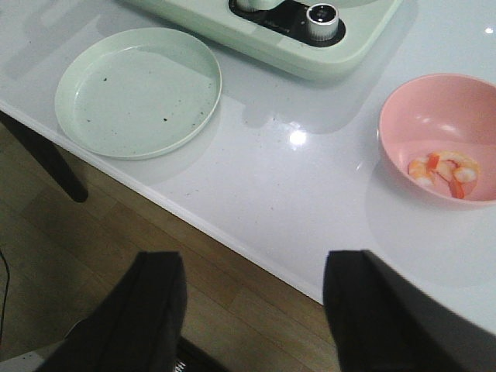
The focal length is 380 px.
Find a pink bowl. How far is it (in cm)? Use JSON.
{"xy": [438, 111], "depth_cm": 37.3}
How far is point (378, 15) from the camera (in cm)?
39.9
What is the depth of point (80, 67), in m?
0.45
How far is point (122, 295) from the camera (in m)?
0.09
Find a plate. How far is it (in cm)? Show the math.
Position in the image: (140, 92)
Opposite edges: (56, 93), (219, 93)
Apparent size = 219 - 56 = 163 px
Actual size ~ 18.2 cm
Distance = focal length * actual size / apparent size = 380 * 18.2 / 163 = 42.4 cm
